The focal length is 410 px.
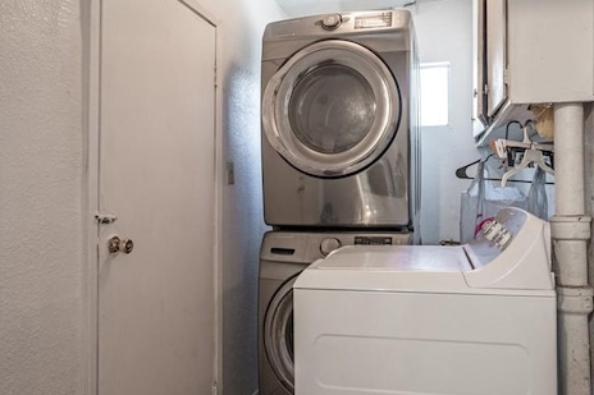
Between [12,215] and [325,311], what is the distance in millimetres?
812

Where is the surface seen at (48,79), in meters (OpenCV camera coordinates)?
(-0.66, -0.31, 1.15)

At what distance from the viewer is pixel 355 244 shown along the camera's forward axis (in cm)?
178

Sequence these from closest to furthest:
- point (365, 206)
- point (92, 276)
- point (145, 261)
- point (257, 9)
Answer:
point (92, 276), point (145, 261), point (365, 206), point (257, 9)

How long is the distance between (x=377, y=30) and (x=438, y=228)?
1.41 m

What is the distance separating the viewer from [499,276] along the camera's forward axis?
994mm

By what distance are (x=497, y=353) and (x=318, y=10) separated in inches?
100

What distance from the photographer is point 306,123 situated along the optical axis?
1.91 m

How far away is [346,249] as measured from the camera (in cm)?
152

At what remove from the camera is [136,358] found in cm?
146

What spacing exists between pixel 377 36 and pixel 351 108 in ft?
1.08

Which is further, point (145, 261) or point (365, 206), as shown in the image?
point (365, 206)

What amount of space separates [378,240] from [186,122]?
96cm

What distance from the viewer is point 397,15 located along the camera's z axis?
176 cm

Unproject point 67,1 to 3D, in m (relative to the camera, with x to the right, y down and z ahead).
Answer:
(-0.64, -0.55, 1.20)

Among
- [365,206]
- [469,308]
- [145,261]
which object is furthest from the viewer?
[365,206]

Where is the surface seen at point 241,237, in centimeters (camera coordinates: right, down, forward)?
(-29, 21, 218)

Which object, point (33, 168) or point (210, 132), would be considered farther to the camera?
point (210, 132)

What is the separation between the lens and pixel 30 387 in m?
1.09

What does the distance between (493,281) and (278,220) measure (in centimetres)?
111

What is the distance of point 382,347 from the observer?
106cm

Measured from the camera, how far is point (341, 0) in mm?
2653

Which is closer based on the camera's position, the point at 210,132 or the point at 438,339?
the point at 438,339
